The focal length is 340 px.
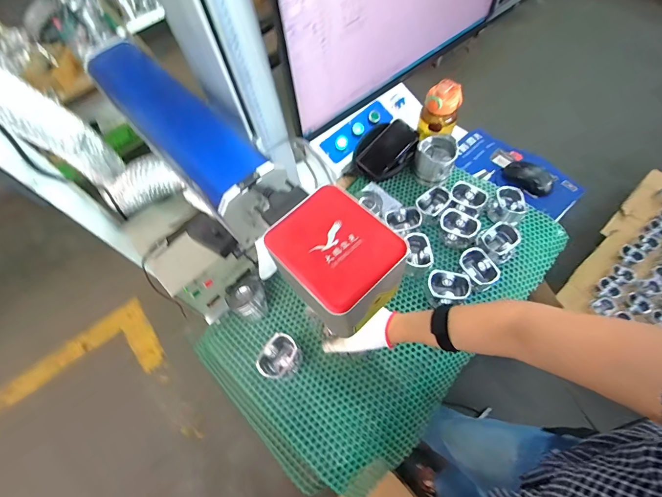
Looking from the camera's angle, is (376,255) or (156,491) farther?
(156,491)

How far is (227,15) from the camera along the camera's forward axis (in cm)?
40.1

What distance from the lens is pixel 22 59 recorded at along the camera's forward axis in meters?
1.442

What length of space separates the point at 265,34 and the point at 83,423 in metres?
1.568

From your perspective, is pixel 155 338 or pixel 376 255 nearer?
pixel 376 255

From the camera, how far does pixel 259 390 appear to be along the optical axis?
0.614 meters

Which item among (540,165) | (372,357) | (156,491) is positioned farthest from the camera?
(156,491)

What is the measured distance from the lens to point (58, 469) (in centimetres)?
124.8

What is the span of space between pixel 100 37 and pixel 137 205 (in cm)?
131.6

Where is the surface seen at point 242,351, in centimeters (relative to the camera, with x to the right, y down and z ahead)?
(-17.0, 19.9, 65.1)

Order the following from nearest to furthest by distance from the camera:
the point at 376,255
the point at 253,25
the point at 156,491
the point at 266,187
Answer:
the point at 376,255 → the point at 266,187 → the point at 253,25 → the point at 156,491

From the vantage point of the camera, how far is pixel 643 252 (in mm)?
1256

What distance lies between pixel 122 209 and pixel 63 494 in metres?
1.206

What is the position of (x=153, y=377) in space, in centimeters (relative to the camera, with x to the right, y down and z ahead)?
(-71.2, 51.8, 136.2)

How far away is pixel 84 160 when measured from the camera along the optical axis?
675 mm

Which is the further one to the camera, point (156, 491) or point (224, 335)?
point (156, 491)

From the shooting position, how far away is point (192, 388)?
4.368ft

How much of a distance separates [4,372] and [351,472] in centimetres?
167.3

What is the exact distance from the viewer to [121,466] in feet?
4.028

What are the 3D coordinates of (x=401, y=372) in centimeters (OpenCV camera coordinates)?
(12.6, 22.3, 60.7)

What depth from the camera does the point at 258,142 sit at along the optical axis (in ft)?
1.799

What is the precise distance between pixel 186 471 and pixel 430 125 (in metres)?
1.382

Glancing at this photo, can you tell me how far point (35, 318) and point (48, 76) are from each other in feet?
3.466
